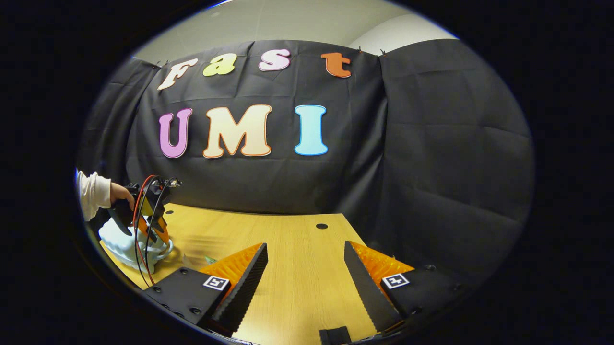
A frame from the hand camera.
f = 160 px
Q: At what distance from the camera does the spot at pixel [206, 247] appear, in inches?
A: About 16.9 in
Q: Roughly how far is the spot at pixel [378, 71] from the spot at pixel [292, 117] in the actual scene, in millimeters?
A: About 754 mm
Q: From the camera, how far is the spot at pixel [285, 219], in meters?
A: About 0.763 m
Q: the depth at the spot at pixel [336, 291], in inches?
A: About 11.9 in
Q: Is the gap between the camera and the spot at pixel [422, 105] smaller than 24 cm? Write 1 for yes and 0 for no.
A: 0
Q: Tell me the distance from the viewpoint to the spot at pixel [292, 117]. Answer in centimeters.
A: About 74.3 cm
